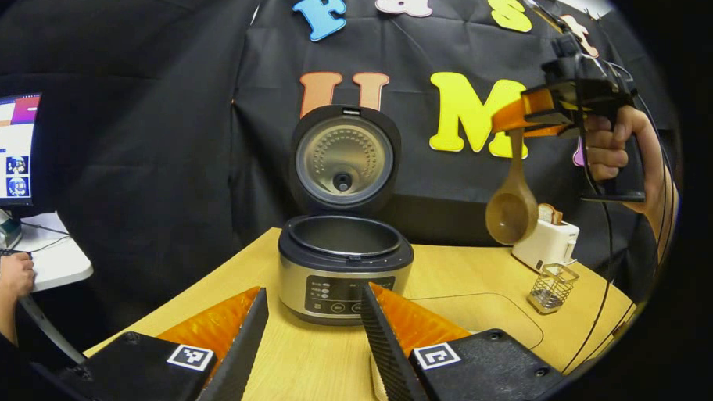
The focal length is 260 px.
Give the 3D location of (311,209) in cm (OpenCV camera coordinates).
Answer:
(-9.0, 2.2, 49.0)

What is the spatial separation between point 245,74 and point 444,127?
2.464 feet

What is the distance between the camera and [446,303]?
43.5cm

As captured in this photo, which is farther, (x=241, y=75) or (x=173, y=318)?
(x=241, y=75)

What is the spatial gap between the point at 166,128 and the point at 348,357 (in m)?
0.84

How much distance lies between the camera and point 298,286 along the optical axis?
30.7 cm

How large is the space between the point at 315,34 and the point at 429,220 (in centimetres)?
87.9

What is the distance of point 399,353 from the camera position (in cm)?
7.9

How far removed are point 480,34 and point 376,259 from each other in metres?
0.89

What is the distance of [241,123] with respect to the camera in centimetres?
79.4

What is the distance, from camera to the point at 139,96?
0.48m

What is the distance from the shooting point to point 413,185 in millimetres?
752

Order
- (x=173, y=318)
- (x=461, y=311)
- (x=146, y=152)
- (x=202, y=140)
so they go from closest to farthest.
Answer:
(x=173, y=318) < (x=461, y=311) < (x=146, y=152) < (x=202, y=140)

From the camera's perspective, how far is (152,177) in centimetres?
58.8

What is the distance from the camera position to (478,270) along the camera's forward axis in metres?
0.59

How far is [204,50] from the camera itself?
609 mm

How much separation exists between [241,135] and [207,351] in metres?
0.89

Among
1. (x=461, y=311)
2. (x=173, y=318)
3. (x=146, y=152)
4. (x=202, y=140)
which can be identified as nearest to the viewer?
(x=173, y=318)

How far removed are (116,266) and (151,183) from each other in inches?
14.35

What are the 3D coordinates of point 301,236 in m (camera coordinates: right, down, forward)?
(-0.080, 0.061, 0.355)

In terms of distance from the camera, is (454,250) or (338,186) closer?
(338,186)

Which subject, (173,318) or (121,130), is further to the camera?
(121,130)

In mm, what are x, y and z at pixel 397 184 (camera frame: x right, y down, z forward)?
(128, -53, 759)
